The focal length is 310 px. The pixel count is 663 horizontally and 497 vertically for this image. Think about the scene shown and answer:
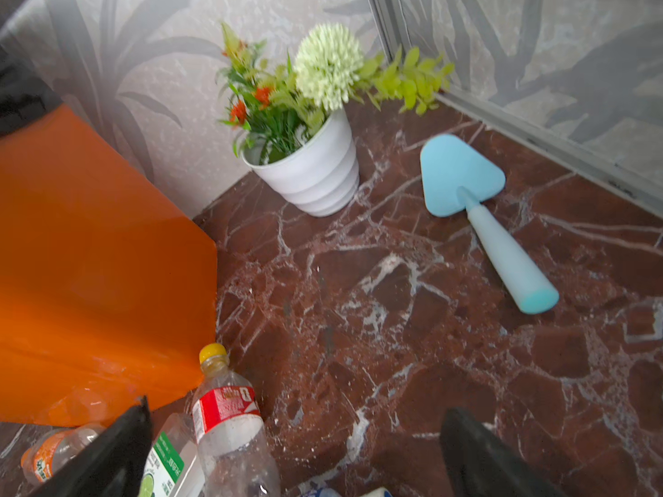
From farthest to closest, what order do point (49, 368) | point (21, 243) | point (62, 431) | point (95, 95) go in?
point (95, 95)
point (62, 431)
point (49, 368)
point (21, 243)

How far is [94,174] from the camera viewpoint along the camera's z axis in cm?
29.9

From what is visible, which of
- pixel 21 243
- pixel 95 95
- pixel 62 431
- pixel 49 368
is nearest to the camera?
pixel 21 243

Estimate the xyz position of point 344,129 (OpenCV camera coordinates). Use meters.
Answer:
(0.011, -0.122, 0.337)

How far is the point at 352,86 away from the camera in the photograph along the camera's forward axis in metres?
0.273

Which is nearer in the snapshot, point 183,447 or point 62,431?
point 183,447

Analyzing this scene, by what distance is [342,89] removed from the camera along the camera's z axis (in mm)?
266

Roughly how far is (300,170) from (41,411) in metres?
0.385

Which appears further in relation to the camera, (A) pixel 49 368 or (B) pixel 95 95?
(B) pixel 95 95

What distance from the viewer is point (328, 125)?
0.310 m

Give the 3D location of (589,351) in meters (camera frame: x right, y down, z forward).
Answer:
(0.175, 0.067, 0.238)

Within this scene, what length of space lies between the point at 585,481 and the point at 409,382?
0.367 feet

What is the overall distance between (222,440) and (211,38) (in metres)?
0.490

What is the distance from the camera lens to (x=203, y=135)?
1.670ft

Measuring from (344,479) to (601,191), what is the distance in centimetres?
31.0

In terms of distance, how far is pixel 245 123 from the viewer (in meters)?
0.307

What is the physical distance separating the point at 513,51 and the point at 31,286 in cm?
51.1

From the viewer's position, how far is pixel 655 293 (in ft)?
0.791

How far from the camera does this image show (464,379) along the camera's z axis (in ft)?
0.849

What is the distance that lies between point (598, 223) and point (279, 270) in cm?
31.2

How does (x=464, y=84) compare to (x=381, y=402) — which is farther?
(x=464, y=84)

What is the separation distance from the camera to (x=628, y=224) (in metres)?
0.268

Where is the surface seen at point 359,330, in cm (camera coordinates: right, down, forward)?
(2.5, 7.7, 31.4)
